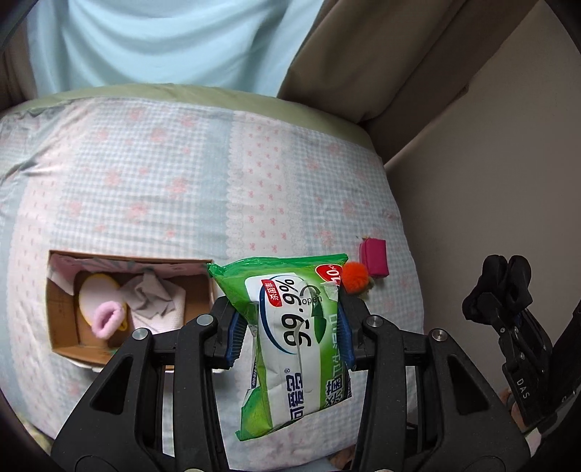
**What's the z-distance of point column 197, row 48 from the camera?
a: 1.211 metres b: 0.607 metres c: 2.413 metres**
b

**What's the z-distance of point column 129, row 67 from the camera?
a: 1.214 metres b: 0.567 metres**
b

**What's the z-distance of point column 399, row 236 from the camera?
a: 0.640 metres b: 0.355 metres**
a

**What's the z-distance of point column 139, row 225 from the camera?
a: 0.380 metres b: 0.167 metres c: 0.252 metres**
a

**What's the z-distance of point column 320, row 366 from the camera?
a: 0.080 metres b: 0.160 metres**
a

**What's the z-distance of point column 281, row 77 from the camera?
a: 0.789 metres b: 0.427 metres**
a

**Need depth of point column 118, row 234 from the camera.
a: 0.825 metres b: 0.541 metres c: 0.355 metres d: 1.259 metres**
c

